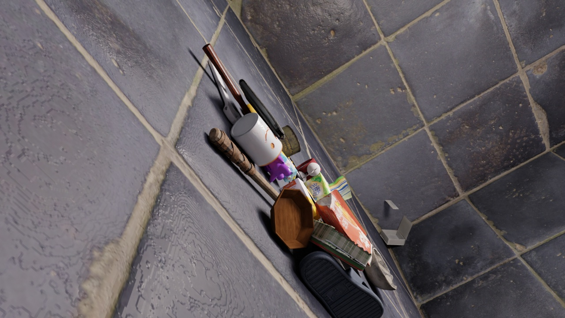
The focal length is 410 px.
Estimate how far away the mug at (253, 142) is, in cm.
96.4
